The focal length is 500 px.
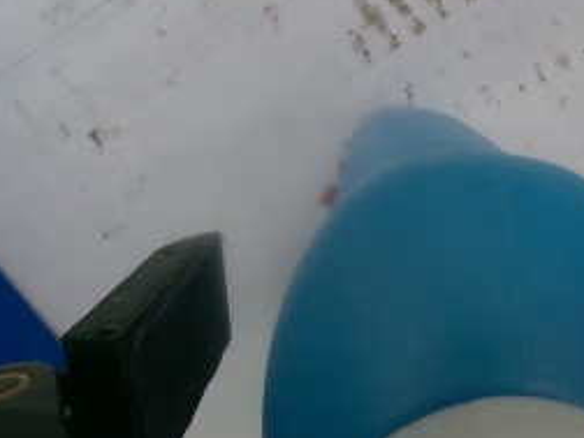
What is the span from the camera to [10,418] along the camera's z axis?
0.06 meters

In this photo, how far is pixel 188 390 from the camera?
8.8 centimetres

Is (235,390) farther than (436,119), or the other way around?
(235,390)

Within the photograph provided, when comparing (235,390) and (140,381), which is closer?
(140,381)

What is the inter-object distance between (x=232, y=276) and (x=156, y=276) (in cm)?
14.4

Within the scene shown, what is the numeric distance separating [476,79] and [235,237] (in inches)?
4.79

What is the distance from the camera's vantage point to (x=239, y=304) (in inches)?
9.20

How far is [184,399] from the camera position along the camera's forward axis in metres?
0.09

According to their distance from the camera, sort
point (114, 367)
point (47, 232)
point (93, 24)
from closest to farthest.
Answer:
1. point (114, 367)
2. point (93, 24)
3. point (47, 232)

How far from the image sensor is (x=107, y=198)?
0.750 feet

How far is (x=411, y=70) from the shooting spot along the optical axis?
0.20 m

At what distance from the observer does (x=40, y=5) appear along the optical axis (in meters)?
0.21

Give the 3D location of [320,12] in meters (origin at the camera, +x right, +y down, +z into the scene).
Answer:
(0.012, -0.081, 0.200)

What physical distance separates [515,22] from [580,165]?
0.07 meters

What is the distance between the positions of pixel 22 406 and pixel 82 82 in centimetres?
18.0

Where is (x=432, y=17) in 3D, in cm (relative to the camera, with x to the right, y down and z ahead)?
(5.6, -8.0, 19.5)

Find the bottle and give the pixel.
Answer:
(473, 300)

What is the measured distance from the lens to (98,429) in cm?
7.2
